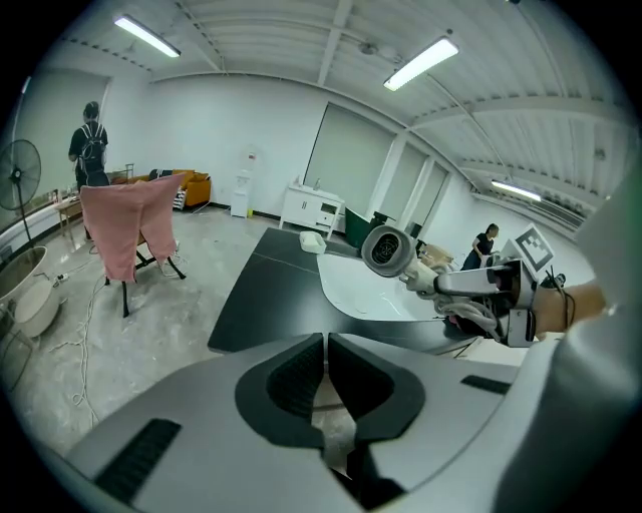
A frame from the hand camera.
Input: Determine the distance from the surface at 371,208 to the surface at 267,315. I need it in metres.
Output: Close to 3.415 m.
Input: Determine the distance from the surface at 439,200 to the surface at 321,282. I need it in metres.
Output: Close to 4.483 m.
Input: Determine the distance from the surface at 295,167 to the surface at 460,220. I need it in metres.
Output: Close to 4.707 m.
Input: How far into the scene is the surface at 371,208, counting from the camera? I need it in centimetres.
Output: 322.2 cm, roughly.
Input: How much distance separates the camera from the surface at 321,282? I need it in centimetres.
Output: 37.5 cm.
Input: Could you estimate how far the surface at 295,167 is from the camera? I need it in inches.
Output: Estimated at 102.9 in.
